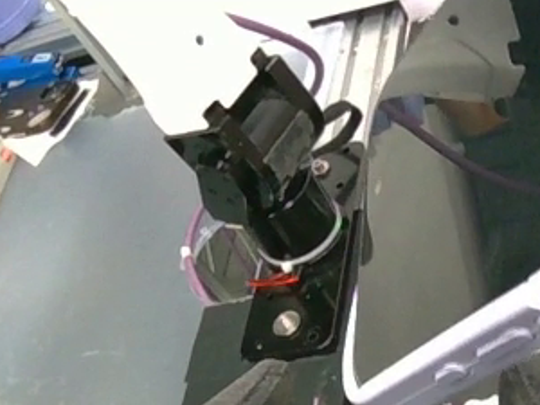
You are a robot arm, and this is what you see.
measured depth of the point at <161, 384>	557 millimeters.
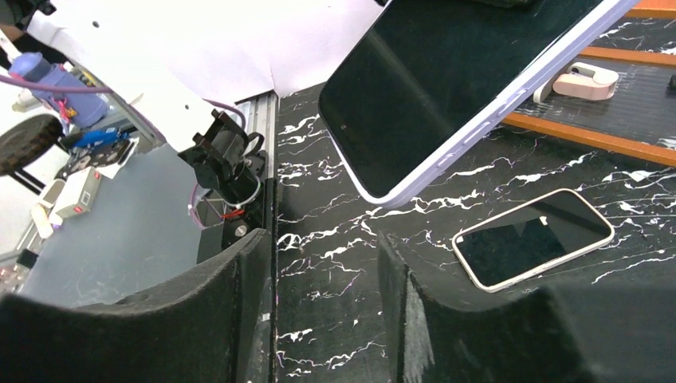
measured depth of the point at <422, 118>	128 millimeters.
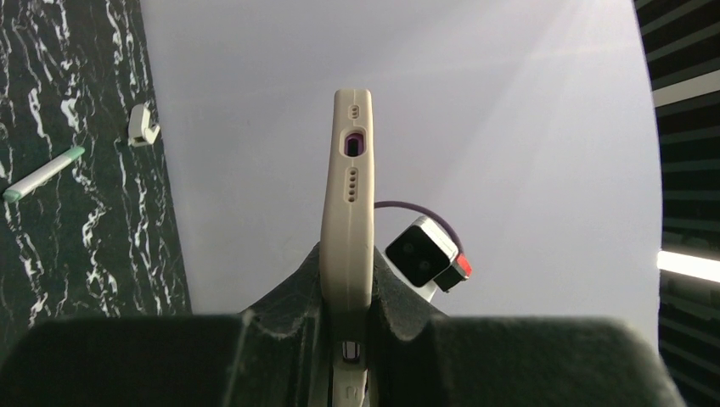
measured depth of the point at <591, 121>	723 millimeters.
